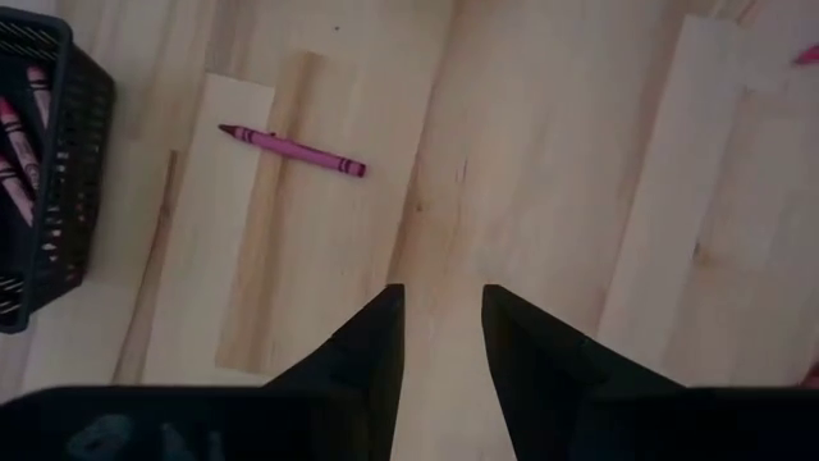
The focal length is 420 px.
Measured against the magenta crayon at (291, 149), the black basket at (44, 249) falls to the left in the image.
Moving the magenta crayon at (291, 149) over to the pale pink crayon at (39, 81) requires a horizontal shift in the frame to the left.
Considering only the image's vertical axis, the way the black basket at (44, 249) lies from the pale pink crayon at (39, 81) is down.
